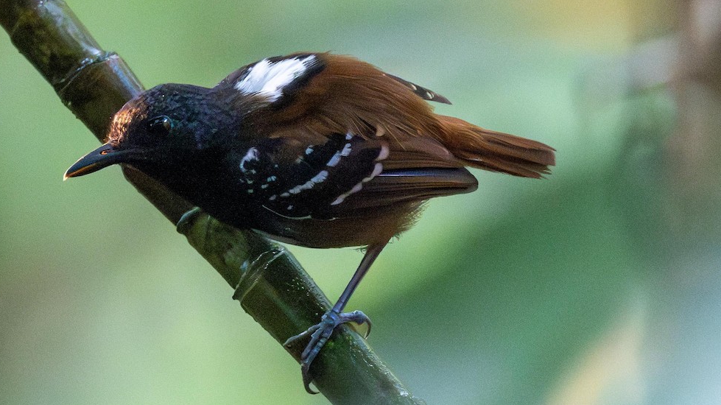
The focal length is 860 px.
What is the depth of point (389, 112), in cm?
23.0
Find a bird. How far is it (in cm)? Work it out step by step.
Location: (308, 157)
Edges: (82, 157), (549, 172)
Size in the image = √((549 - 82)² + (172 - 157)²) = 467 px
True size ≈ 12.0 cm
Depth = focal length × true size / size in the image = 860 × 12.0 / 467 = 22.1 cm
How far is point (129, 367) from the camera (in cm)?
29.9
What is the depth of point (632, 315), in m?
0.276
